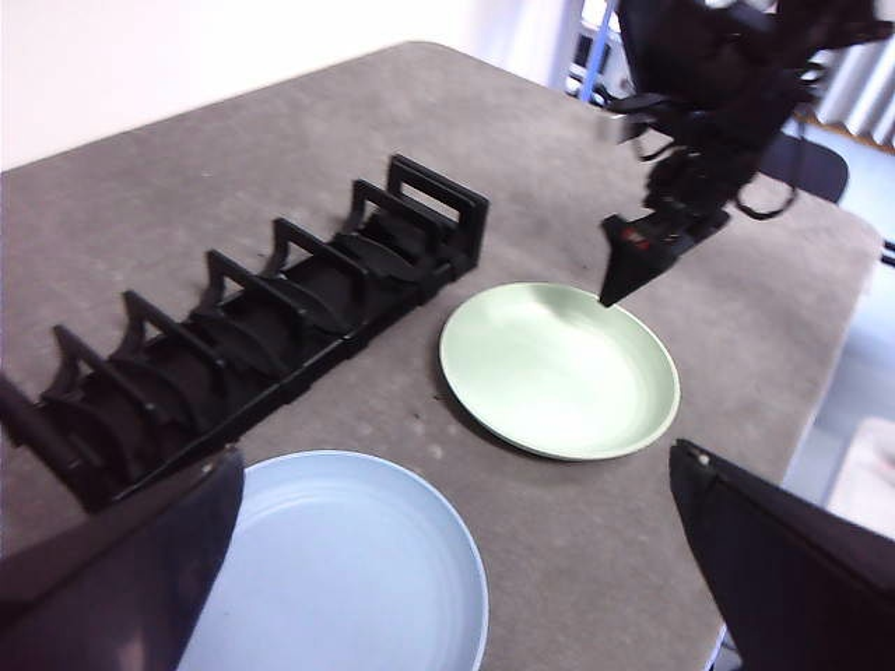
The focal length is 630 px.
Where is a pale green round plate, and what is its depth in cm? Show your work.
Location: (561, 373)
Edges: (449, 320), (669, 424)
Size in pixels = sqrt((669 - 449)^2 + (424 - 320)^2) = 243 px
Physical size: about 19.9 cm
Distance = focal length * physical size / size in pixels = 630 * 19.9 / 243 = 51.6 cm
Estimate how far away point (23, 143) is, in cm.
66.6
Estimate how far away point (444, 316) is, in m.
0.584
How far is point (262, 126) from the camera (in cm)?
79.4
